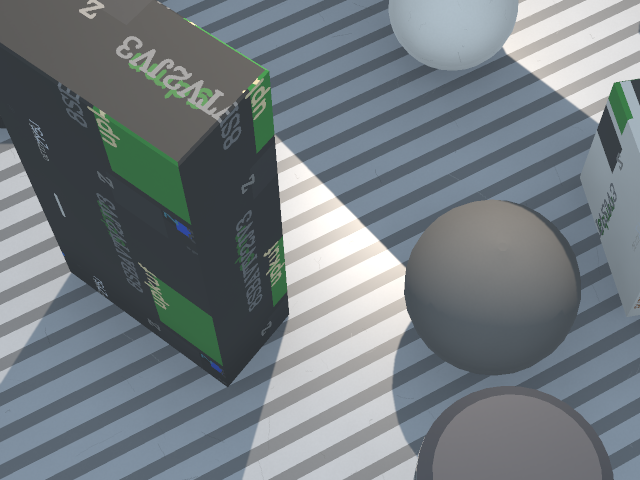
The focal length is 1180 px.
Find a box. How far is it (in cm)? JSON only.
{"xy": [152, 168], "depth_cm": 33.3}
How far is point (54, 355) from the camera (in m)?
0.48
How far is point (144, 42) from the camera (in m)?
0.34
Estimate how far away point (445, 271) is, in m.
0.42
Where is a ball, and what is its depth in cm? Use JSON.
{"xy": [492, 287], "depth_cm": 41.8}
